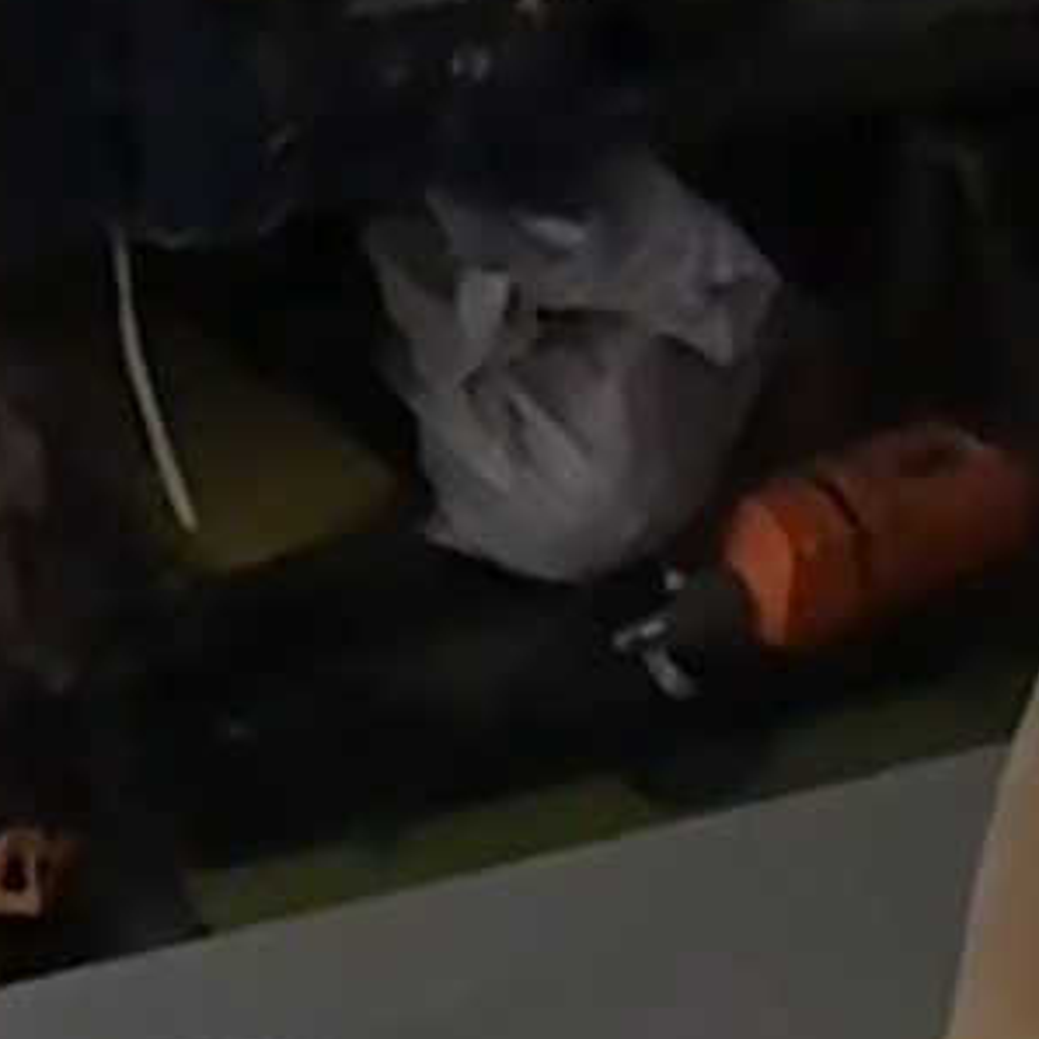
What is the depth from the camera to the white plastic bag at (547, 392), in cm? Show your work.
Edge pixels: (592, 169), (592, 578)
Actual size across the line of sight ≈ 30.3 cm
Apparent size = 578 - 169 = 409 px
Focal length ≈ 2490 px
Distance from the camera = focal length × actual size / apparent size = 2490 × 30.3 / 409 = 184.5 cm
